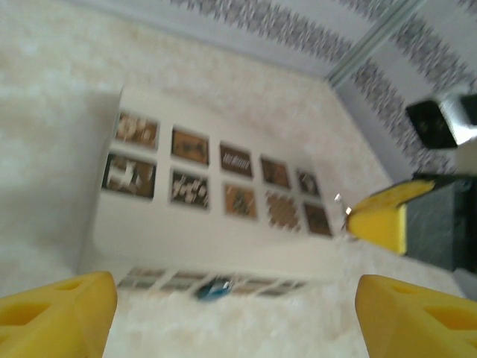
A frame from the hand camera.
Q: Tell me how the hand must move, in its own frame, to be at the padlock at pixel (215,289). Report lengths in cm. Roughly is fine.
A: The fingertips will meet the padlock at pixel (215,289) after a gripper-frame move of 2 cm to the left, 13 cm down and 13 cm forward.
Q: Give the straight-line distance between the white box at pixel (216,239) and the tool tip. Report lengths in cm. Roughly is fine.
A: 15 cm from the fingertips.
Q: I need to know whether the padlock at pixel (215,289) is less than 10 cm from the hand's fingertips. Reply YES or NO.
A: NO.
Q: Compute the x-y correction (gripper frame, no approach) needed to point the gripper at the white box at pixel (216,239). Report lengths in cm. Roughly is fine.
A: You'd move 2 cm to the left and 8 cm down.
